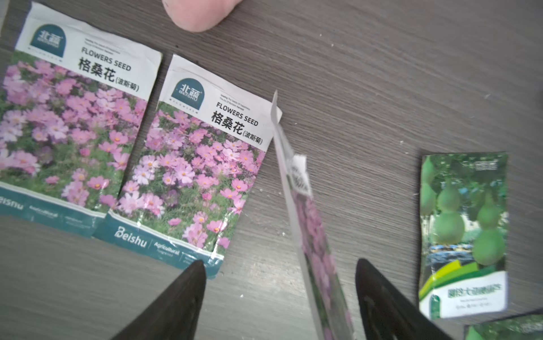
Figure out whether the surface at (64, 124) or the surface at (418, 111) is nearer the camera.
The surface at (64, 124).
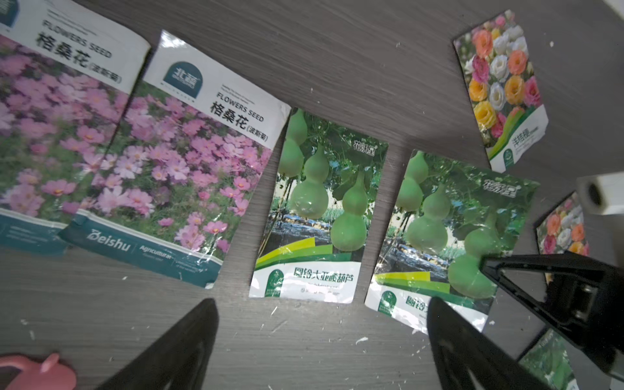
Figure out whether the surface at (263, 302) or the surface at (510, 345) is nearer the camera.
The surface at (263, 302).
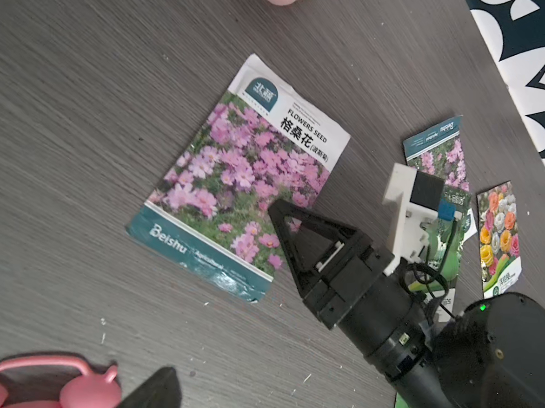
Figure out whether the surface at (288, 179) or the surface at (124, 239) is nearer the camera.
The surface at (124, 239).
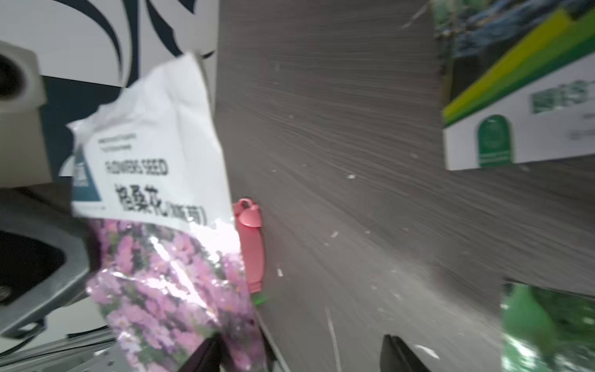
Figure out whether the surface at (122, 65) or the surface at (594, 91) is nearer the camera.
The surface at (594, 91).
